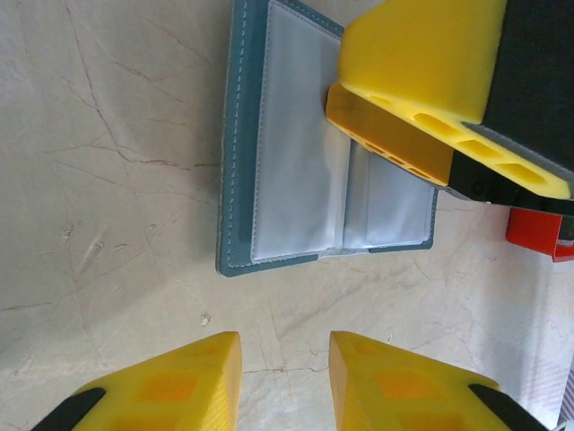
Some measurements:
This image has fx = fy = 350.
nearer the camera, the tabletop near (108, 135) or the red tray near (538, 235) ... the tabletop
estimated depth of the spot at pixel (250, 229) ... 13.1cm
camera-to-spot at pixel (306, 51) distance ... 14.1cm
